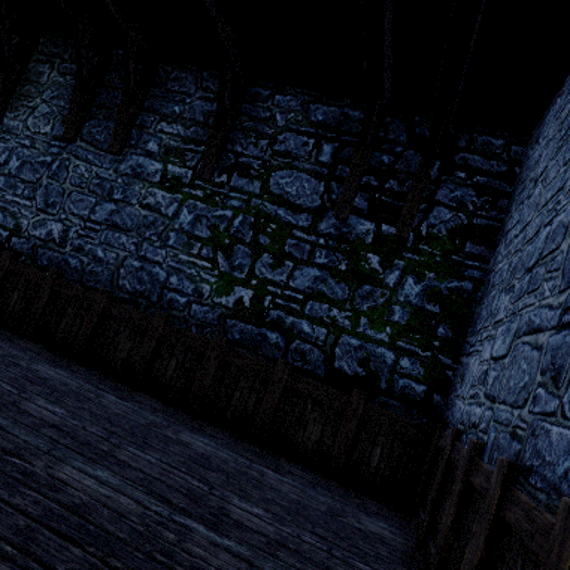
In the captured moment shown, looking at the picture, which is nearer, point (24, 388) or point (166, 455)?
point (166, 455)

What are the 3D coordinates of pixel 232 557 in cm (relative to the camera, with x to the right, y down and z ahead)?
(-32, 161, 290)

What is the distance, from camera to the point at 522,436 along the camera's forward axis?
9.20ft

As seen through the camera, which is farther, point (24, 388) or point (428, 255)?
point (428, 255)

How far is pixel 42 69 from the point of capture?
8.44 metres

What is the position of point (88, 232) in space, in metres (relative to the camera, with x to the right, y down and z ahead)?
(-3.20, -0.88, 7.60)

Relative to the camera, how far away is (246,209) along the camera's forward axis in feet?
23.4

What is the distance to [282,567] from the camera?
3033 mm

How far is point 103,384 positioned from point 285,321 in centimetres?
252

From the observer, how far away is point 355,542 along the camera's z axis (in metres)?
4.00

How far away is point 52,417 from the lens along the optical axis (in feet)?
13.3

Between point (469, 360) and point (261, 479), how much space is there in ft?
8.60

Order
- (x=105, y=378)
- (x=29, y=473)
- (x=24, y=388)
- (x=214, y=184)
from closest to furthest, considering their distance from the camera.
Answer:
(x=29, y=473) < (x=24, y=388) < (x=105, y=378) < (x=214, y=184)

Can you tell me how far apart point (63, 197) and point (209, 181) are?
8.57ft

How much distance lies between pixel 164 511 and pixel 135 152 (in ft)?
20.0

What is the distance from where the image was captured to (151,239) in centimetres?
735

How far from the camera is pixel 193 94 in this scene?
25.3 feet

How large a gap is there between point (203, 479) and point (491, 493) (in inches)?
89.4

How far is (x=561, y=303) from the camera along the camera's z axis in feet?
9.48

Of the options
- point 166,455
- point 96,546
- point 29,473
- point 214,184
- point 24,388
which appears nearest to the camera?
point 96,546

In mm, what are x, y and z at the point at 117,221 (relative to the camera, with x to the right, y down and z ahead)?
(-2709, -1038, 7534)

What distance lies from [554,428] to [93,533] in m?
2.39

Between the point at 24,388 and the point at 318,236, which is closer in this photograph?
the point at 24,388
